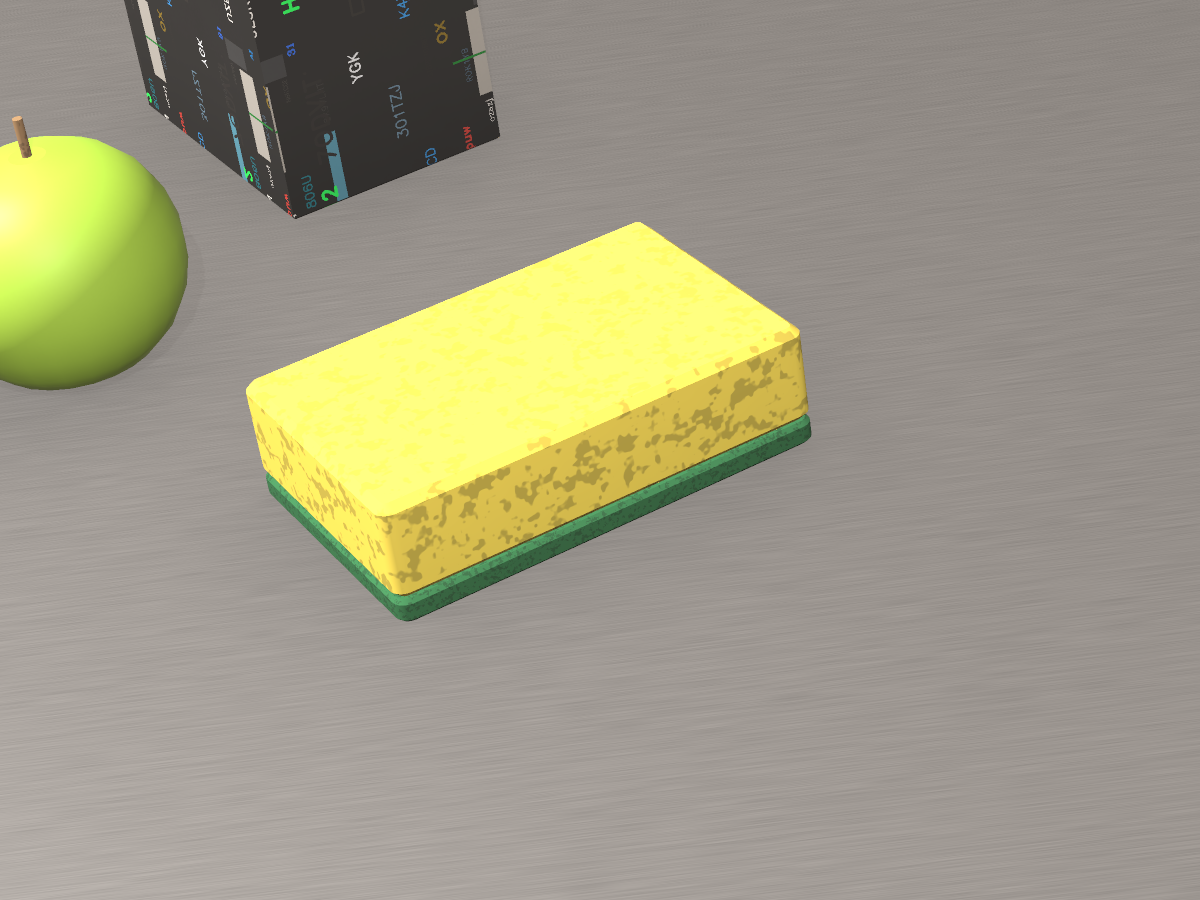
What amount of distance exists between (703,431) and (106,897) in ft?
0.562

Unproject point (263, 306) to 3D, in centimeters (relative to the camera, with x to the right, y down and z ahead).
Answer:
(-8.7, -3.7, 77.9)

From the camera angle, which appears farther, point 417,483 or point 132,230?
point 132,230

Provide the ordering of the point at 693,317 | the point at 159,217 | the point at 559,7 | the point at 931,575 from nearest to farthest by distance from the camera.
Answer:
the point at 931,575
the point at 693,317
the point at 159,217
the point at 559,7

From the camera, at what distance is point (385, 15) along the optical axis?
805mm

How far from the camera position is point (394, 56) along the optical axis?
31.95 inches

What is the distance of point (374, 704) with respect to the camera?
24.84 inches

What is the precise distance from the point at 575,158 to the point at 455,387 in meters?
0.166

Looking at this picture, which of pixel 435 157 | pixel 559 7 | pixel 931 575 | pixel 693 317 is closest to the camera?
pixel 931 575

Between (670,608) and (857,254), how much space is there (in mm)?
150

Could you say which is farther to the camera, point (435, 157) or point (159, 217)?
point (435, 157)

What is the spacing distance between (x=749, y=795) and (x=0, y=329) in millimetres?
239

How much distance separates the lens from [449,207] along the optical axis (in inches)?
31.92

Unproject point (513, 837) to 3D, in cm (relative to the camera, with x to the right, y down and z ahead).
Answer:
(-1.7, 7.5, 58.9)

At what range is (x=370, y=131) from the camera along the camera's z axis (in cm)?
81.7

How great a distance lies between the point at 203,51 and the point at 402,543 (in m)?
0.234

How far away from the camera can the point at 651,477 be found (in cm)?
67.1

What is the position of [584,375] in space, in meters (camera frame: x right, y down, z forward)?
(-0.003, -0.017, 0.671)

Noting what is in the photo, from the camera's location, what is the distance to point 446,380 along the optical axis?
0.677m

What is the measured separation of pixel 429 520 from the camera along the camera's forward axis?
0.644m

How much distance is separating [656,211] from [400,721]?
0.213m

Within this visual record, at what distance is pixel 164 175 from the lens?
0.850 meters

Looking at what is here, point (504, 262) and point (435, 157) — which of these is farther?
point (435, 157)
